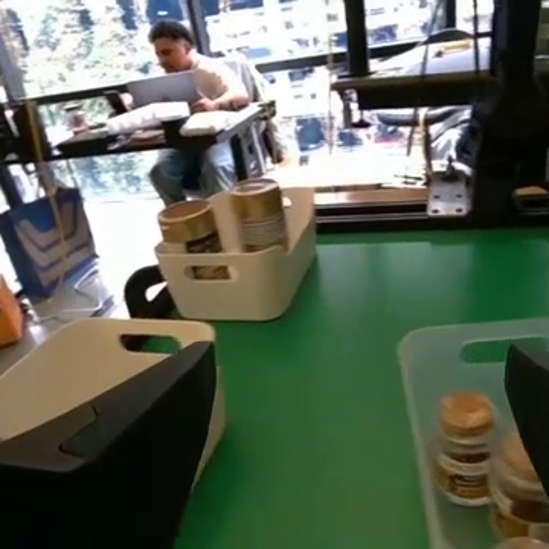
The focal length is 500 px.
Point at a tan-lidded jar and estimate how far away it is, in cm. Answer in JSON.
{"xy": [465, 406], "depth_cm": 27.7}
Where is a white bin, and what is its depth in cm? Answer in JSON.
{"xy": [252, 296], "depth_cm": 49.1}
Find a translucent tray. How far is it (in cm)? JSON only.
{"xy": [452, 356], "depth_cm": 32.1}
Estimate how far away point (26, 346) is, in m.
2.217
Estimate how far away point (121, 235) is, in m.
3.206
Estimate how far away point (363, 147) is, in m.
3.322
